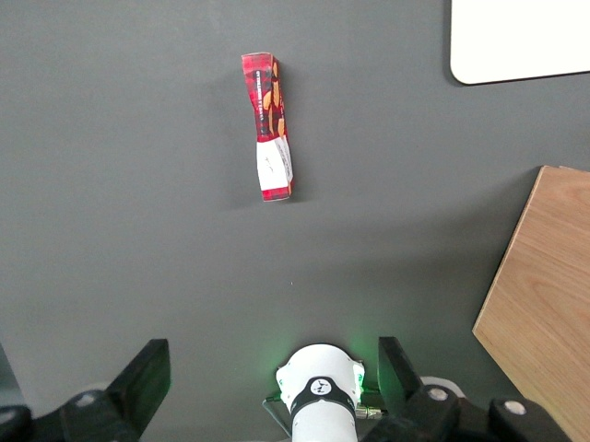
- So how far away from us is the spot at [140, 239] in this picture (centimeters)?
- 68.8 cm.
- Say whether the spot at [348, 397] sits closer to the lens than the spot at [41, 400] does. Reply YES or NO.
- YES.
- From where this photo was taken, how far away is the spot at [311, 258] (centimeters)?
- 69.6 cm.
- What's the distance from my viewpoint to the spot at [172, 15] (centimeters)?
- 56.7 cm.
